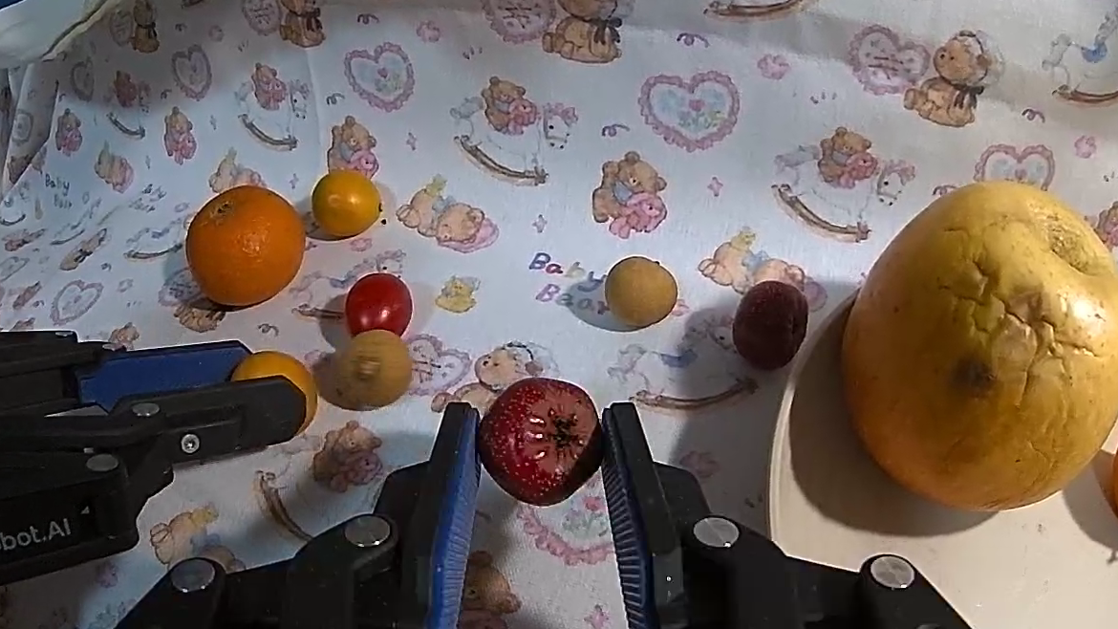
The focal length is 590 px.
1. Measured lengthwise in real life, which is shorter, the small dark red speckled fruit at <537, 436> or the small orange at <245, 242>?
The small dark red speckled fruit
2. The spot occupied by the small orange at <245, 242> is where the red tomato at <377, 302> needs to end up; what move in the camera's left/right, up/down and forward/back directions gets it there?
Left by 5.6 centimeters / up by 2.1 centimeters / forward by 0.8 centimeters
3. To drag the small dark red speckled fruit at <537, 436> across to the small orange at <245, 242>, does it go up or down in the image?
Up
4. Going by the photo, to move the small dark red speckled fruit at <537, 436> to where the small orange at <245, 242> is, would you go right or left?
Left
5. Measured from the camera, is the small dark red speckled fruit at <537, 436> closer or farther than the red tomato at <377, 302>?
Closer
